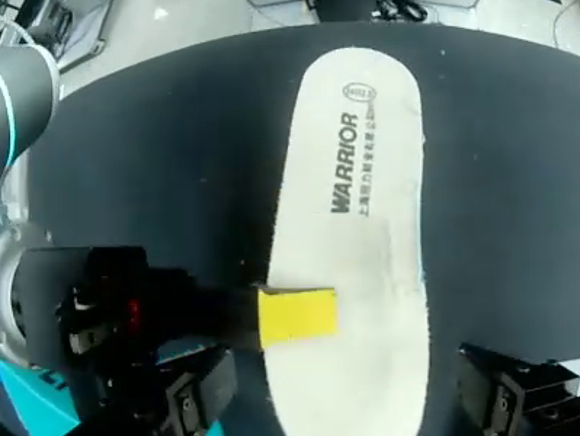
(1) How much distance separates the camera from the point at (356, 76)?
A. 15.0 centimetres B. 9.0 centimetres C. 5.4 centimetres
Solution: A. 15.0 centimetres
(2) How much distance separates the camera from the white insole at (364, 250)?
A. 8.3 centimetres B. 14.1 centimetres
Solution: B. 14.1 centimetres
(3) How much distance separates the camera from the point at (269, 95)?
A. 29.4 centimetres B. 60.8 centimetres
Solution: A. 29.4 centimetres
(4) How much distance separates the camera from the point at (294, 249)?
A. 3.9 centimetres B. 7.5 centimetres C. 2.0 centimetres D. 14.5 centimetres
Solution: D. 14.5 centimetres
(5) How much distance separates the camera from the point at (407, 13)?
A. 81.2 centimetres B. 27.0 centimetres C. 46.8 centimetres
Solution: A. 81.2 centimetres
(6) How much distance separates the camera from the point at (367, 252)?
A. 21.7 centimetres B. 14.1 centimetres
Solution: B. 14.1 centimetres
